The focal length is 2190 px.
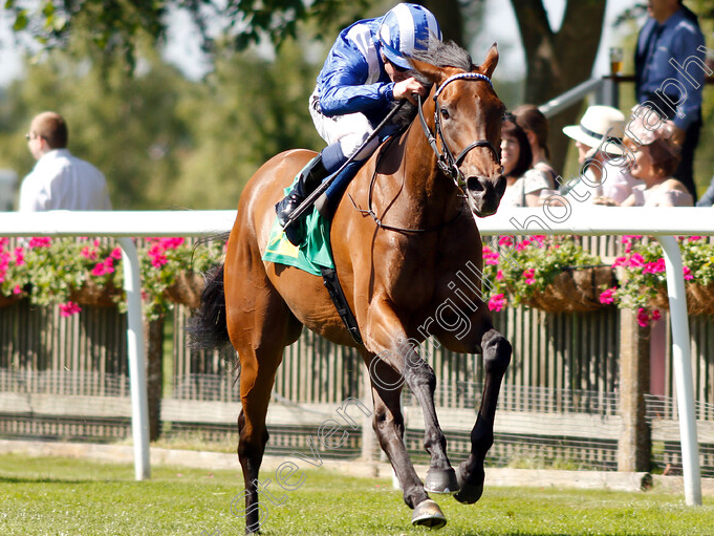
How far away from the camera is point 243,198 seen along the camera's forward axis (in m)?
10.4

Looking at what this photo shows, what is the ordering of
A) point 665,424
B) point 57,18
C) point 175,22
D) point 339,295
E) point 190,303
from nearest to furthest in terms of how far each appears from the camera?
point 339,295 < point 665,424 < point 190,303 < point 57,18 < point 175,22

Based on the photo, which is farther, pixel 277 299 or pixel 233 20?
pixel 233 20

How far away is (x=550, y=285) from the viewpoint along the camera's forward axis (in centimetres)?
1154

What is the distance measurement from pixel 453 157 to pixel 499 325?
16.9 ft

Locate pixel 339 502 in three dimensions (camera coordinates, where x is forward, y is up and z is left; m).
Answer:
(10.25, -1.10, 0.08)

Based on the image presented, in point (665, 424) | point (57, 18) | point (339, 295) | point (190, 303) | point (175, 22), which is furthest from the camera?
point (175, 22)

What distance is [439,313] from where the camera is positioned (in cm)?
786

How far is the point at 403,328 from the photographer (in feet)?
25.0

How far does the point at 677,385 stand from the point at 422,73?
8.54 ft

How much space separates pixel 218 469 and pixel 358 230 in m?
4.99

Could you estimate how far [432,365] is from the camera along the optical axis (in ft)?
40.9

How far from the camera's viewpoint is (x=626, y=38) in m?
48.2

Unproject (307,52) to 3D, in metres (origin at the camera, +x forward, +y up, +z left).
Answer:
(69.02, 6.76, 1.55)

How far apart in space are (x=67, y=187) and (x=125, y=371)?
1.64 m

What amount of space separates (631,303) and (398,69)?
9.35 ft

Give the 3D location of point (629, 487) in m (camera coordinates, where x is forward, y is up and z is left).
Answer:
(10.75, -1.08, -1.34)

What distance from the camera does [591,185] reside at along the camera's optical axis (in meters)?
11.8

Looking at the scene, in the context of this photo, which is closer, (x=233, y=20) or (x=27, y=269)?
(x=27, y=269)

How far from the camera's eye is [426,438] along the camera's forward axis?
7233mm

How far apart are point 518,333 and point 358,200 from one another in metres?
3.87

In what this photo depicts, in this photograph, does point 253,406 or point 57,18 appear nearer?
point 253,406

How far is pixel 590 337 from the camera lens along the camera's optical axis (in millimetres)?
11634
